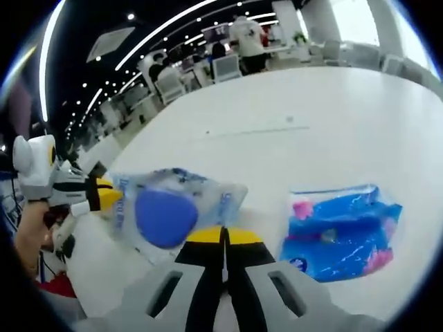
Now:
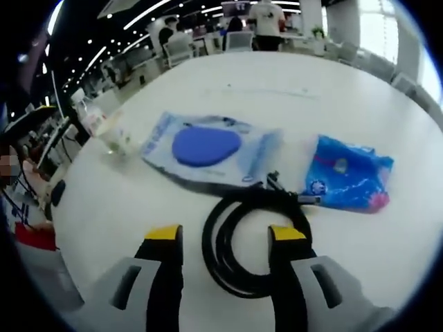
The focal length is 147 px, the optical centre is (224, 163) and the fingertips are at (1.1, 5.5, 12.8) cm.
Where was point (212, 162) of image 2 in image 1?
[175, 242]
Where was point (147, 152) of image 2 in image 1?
[120, 225]
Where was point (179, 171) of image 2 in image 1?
[151, 253]
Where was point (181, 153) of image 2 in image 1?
[146, 229]
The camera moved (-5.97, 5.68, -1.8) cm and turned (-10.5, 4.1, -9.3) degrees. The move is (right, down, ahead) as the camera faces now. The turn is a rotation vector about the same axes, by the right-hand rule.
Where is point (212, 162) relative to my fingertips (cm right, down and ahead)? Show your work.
Same point in image 1: (175, 242)
Lens distortion: too large to triangulate
Estimated depth ≈ 18.0 cm
Right of the camera = (x - centre x) × depth / focal length = (212 - 224) × 18.0 / 147 = -1.5 cm
Down from the camera = (y - centre y) × depth / focal length = (162 - 163) × 18.0 / 147 = -0.1 cm
From the fingertips = (right, down, depth) - fingertips = (-1.5, -0.1, 18.0) - (1.1, 5.5, 12.8) = (-2.6, -5.6, 5.2) cm
Would closing now pinch that exact spot? no
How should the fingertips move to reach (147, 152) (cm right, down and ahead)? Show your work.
Same point in image 1: (120, 225)
Lens distortion: too large to triangulate
Estimated depth ≈ 22.5 cm
Right of the camera ≈ -13.0 cm
Down from the camera ≈ -1.8 cm
From the fingertips = (right, down, depth) - fingertips = (-13.0, -1.8, 22.5) - (1.1, 5.5, 12.8) = (-14.1, -7.3, 9.7) cm
Would closing now pinch that exact spot? no
